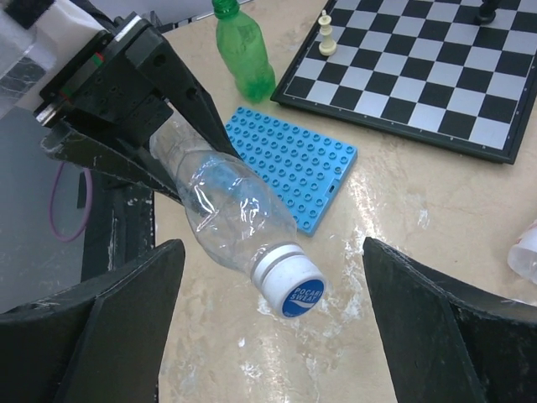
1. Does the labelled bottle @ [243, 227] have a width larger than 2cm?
yes
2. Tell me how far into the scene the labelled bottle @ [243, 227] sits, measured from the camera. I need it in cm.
17.7
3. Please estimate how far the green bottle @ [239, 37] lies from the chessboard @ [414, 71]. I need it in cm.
23.2
